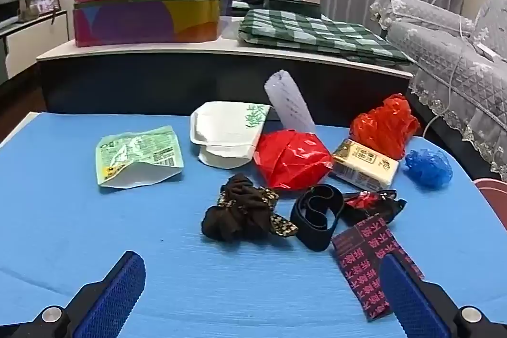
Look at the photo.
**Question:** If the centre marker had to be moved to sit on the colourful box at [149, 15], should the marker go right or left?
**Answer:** left

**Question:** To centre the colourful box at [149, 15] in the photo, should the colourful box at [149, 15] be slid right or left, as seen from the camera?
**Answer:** right

